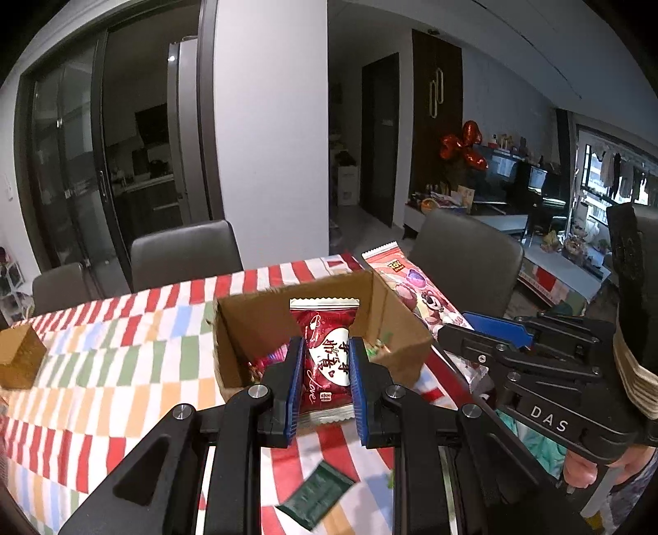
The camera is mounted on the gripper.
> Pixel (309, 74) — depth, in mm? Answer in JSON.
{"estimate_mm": 970}
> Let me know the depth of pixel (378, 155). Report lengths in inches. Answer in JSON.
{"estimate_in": 110.9}
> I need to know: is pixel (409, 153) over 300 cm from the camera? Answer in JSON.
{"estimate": false}
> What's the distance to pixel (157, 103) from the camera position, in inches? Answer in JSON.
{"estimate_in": 80.1}
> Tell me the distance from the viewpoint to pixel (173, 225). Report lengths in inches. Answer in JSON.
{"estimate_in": 111.0}
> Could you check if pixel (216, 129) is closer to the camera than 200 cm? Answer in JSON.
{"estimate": true}
